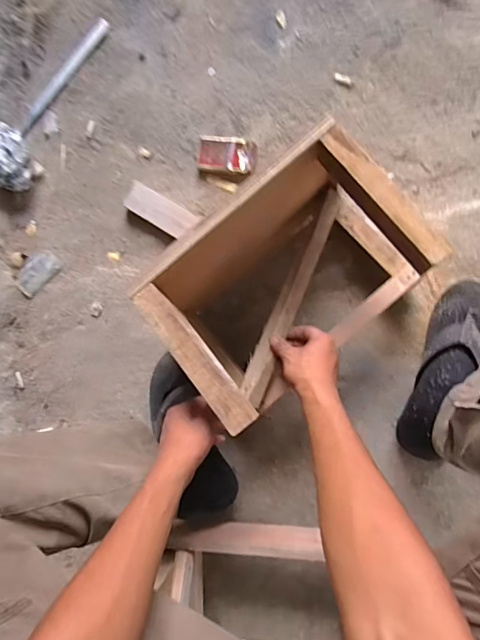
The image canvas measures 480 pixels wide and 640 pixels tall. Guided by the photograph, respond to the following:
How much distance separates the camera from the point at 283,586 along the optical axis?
70.0 cm

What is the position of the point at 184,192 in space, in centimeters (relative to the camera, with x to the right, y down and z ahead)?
(-9.8, -22.5, 75.9)

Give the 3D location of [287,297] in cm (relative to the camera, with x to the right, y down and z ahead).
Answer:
(6.8, -3.2, 62.4)

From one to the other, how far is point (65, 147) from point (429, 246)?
67.2 cm

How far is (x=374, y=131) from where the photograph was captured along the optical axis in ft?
2.370

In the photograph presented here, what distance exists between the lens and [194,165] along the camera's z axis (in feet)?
2.486

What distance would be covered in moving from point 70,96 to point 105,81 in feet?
0.244

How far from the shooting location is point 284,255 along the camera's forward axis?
71.1cm

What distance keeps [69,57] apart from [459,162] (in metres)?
0.720

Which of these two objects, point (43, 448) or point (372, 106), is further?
point (372, 106)

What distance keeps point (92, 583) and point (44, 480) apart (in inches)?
6.50

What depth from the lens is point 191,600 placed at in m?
0.641

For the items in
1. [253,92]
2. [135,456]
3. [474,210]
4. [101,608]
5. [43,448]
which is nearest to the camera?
[101,608]

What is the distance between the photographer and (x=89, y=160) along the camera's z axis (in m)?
0.791

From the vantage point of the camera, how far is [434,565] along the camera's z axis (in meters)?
0.306

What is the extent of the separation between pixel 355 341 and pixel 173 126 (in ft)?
1.623

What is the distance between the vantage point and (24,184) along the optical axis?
78.9 cm

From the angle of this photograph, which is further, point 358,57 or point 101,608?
point 358,57

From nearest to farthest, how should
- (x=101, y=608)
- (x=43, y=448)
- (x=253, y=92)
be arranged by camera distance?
(x=101, y=608), (x=43, y=448), (x=253, y=92)

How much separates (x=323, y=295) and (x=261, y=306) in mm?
105

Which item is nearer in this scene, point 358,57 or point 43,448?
point 43,448

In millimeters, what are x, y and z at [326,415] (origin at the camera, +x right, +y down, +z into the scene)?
(91, 100, 453)

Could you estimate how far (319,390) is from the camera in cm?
48.7
